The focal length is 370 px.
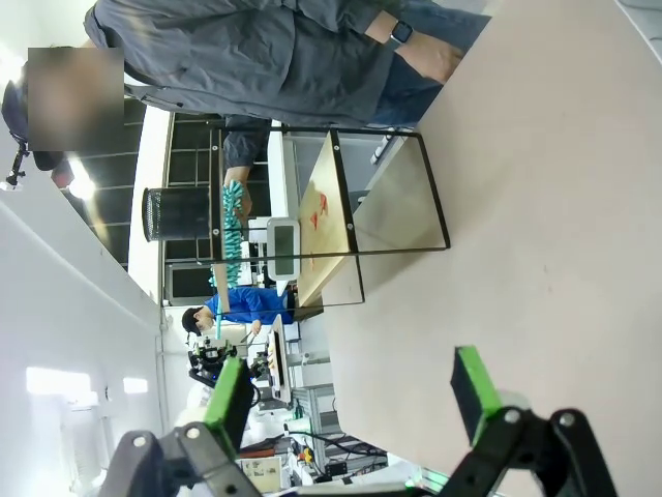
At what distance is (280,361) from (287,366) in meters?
0.082

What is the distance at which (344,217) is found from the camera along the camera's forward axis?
51.5 cm

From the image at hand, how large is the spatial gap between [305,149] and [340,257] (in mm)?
1926

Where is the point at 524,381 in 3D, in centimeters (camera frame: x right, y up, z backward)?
(23.1, -15.0, -38.4)

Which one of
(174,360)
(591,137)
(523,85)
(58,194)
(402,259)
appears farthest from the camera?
(174,360)

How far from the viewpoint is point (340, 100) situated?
65.3cm

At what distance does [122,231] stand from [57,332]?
2133 mm

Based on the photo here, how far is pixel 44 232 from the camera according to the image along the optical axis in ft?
7.568

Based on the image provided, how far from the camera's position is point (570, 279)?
0.321 m

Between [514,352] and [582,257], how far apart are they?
155 mm

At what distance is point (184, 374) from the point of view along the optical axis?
15.617 ft

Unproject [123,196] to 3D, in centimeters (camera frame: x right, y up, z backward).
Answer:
(-266.9, 76.1, -420.3)

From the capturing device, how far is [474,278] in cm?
48.5

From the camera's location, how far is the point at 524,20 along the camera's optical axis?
32.7 centimetres

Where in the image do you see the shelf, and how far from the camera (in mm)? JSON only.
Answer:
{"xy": [329, 187], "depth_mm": 578}

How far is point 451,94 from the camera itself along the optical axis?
0.495m

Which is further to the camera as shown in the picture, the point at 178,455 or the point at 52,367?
the point at 52,367

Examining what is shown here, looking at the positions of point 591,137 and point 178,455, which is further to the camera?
point 591,137
